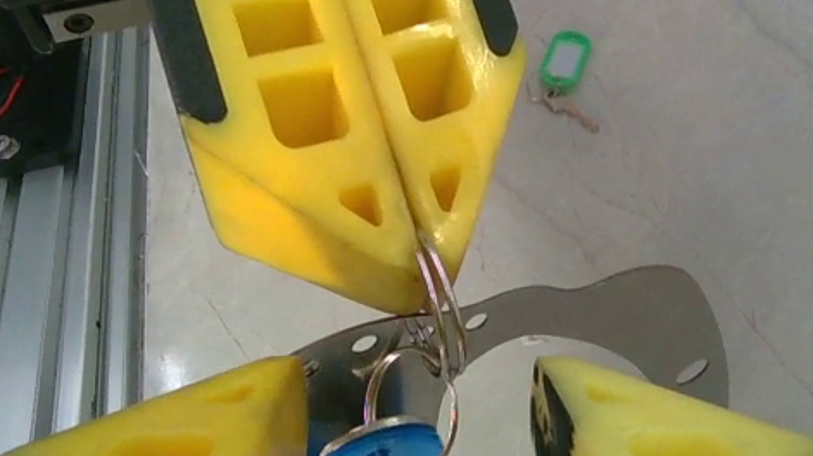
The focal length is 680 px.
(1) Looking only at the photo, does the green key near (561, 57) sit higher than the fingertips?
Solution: Yes.
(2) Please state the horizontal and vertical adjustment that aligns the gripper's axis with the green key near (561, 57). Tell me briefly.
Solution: Go 3.3 inches right and 2.2 inches down.
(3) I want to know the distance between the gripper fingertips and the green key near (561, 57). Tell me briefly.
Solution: The green key near (561, 57) is 12.2 inches away.
